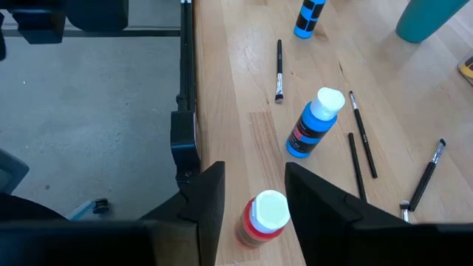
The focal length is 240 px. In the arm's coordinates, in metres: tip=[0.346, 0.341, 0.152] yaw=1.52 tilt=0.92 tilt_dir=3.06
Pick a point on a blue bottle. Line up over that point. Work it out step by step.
Blue bottle: pixel (318, 119)
Spot straight below the gripper: (243, 217)
Gap right in the picture ~ 0.075 m
Gap up in the picture ~ 0.095 m
Picture right, in the arm's axes = (cos(yaw), sin(yaw)) = (cos(1.52), sin(1.52)) = (0.051, 0.999)
Picture up, in the arm's axes = (-sin(yaw), cos(yaw)) = (-0.999, 0.051)
Move = gap right * picture right + gap up * picture up = 0.075 * (0.051, 0.999) + 0.095 * (-0.999, 0.051) = (-0.091, 0.080) m
Target = tip + move = (0.346, 0.341) + (-0.091, 0.080) = (0.255, 0.421) m
Distance to move = sqrt((-0.091)**2 + 0.080**2) = 0.121 m
Lined up before moving (within 0.02 m)? 0.121 >= 0.02, so no
